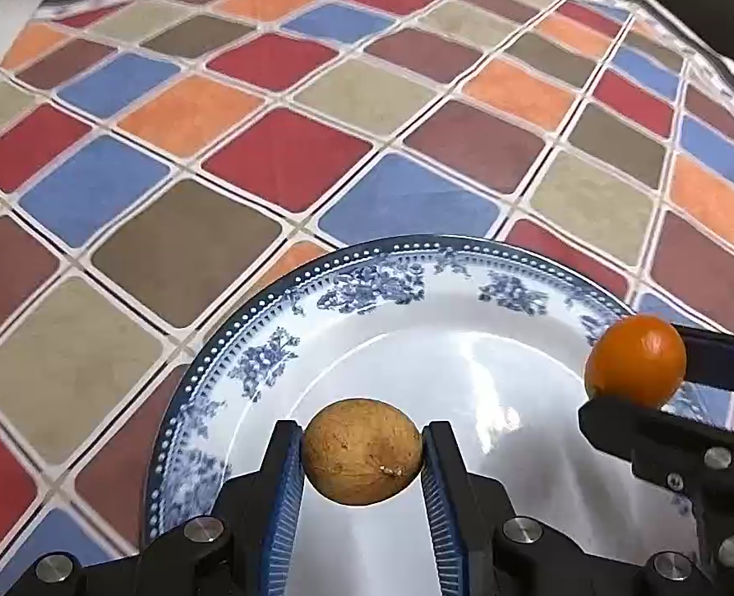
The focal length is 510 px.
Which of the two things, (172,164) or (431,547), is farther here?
(172,164)

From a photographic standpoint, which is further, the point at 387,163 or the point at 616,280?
the point at 387,163

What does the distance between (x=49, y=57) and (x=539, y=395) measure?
16.25 inches

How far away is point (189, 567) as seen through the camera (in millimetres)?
65

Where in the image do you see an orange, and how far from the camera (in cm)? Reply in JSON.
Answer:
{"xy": [635, 360], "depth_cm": 12.8}

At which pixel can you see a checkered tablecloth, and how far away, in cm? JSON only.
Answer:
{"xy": [245, 145], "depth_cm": 25.8}

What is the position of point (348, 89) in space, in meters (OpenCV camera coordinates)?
(-0.011, -0.129, 0.294)

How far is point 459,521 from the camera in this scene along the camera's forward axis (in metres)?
0.082

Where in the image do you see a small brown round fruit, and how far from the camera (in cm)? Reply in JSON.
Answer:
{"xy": [362, 461], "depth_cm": 10.2}

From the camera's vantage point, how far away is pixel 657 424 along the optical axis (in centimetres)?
11.0

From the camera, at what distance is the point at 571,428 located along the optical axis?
181 millimetres

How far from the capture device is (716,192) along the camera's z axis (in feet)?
0.937

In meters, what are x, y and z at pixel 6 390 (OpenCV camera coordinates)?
(-0.149, 0.038, 0.169)

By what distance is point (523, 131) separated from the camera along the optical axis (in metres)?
0.288

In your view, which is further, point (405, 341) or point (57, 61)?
point (57, 61)

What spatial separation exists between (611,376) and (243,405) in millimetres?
120

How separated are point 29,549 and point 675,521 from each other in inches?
9.59

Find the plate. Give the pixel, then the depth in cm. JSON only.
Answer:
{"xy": [368, 284], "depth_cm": 20.0}

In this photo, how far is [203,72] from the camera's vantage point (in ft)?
0.978

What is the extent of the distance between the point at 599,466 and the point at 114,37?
16.79 inches

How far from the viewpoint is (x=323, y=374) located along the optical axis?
0.183m
